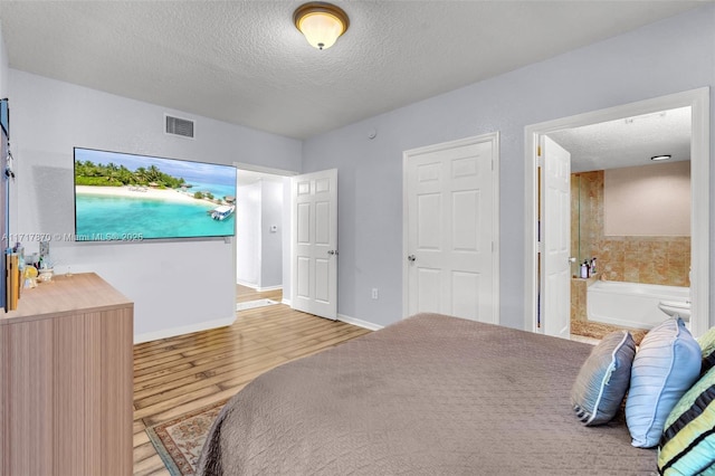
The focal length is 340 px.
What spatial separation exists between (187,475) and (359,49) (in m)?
2.87

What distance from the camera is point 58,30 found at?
2.34m

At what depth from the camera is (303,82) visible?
3.11 meters

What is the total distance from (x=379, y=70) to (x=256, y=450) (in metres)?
2.83

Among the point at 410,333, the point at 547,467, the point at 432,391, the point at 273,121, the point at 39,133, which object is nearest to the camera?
the point at 547,467

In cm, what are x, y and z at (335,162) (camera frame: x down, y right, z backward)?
(-102, -29, -456)

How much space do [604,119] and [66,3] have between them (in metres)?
3.64

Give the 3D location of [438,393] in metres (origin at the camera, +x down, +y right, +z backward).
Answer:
(0.56, 0.29, -1.21)

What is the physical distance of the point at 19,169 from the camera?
9.57 ft

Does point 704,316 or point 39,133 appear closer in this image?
point 704,316

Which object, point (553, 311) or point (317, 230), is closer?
point (553, 311)

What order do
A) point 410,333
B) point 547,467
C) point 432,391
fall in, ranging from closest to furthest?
1. point 547,467
2. point 432,391
3. point 410,333

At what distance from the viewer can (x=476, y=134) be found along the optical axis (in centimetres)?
316

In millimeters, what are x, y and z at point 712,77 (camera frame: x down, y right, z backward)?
(-983, 2176, -2068)

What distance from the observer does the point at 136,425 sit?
209 centimetres

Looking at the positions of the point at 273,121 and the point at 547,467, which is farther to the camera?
the point at 273,121

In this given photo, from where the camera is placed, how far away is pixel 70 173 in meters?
3.18

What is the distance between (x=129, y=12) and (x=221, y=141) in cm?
210

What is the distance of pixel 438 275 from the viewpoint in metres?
3.48

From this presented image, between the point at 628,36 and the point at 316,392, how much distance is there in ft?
9.99

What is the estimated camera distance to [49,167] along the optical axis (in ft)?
10.1

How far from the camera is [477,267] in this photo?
318 centimetres

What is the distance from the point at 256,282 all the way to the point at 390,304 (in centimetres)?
397
